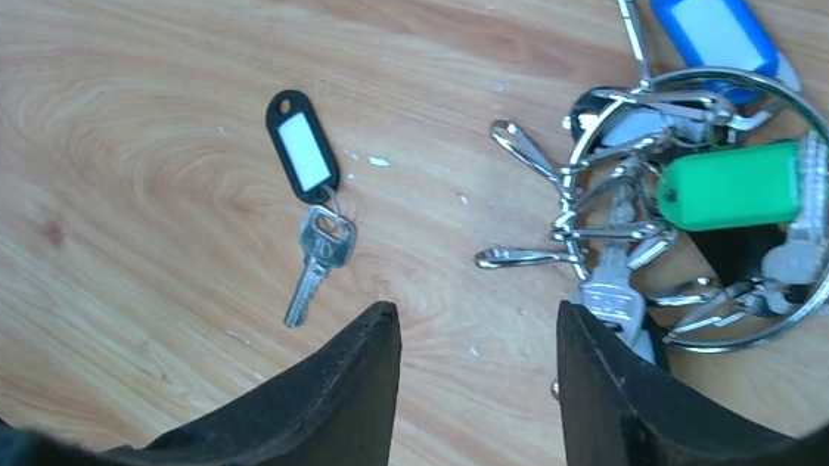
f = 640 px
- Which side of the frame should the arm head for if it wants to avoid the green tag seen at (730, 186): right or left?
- Left.
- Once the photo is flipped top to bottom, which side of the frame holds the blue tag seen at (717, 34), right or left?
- Right.
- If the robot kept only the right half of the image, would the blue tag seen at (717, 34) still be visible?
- Yes.
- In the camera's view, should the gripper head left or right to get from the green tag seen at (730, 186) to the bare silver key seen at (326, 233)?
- Left.
